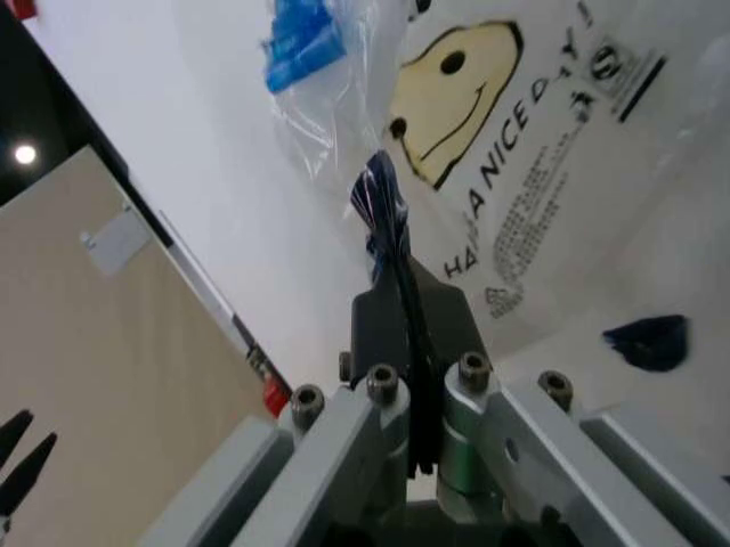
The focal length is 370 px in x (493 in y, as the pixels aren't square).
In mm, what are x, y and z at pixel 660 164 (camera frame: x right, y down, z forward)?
(223, -62, 272)

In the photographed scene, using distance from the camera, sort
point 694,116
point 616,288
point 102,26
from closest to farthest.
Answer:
point 694,116 → point 616,288 → point 102,26

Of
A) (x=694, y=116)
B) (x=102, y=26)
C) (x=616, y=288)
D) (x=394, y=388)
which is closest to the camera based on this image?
(x=394, y=388)

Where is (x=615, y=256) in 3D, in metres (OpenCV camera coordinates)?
(0.222, -0.013, 0.321)

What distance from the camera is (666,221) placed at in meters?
0.287

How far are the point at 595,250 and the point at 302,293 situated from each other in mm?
487

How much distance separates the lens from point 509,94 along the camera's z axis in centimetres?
30.6

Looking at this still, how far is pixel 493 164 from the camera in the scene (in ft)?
1.116

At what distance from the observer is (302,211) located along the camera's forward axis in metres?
0.579

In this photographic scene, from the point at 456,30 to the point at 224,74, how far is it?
374 millimetres

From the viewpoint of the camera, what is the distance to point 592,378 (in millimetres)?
395

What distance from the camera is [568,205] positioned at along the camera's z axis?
322 millimetres

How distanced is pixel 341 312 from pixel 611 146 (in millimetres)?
441

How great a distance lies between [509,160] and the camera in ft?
1.085

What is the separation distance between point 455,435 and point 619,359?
36.3cm

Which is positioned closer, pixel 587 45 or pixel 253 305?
pixel 587 45

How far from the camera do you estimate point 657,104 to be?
0.842ft

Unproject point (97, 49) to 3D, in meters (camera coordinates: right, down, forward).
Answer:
(-0.533, -0.345, 0.745)

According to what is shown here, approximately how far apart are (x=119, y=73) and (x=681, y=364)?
37.37 inches

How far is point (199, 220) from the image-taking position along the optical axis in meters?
0.829

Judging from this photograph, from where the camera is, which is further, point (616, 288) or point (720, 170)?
point (616, 288)

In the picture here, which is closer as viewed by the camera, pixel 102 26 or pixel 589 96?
pixel 589 96
